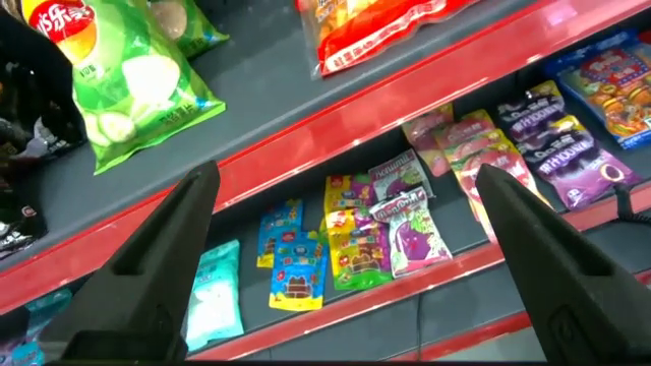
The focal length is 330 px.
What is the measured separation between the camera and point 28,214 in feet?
1.138

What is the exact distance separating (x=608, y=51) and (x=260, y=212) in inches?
29.70

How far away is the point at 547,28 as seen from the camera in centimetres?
23.1

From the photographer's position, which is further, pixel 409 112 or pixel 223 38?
pixel 223 38

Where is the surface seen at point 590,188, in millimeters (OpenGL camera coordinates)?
(421, 2, -522)

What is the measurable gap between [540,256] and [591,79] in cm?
68.8

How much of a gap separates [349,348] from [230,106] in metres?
0.790

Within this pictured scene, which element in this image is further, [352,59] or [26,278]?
[26,278]

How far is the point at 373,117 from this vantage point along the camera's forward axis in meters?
0.267

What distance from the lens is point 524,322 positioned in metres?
0.821

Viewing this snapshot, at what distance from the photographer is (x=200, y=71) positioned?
40.3 cm

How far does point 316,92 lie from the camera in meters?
0.273

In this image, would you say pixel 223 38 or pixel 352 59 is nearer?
pixel 352 59

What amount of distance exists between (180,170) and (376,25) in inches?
8.12

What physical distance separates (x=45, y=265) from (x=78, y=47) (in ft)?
0.715

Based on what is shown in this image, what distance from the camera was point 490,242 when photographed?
55.7cm

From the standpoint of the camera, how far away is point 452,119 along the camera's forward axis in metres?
0.696

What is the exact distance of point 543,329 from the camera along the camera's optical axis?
0.296ft

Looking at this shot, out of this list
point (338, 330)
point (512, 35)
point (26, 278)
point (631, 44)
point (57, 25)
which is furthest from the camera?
point (338, 330)

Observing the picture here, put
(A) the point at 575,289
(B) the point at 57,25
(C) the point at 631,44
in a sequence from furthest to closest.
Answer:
(C) the point at 631,44, (B) the point at 57,25, (A) the point at 575,289

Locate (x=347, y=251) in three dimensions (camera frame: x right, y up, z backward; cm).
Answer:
(4.4, -11.5, -62.4)

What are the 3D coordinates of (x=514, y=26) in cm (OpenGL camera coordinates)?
(13.3, 11.4, -23.1)

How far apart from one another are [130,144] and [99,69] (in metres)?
0.076
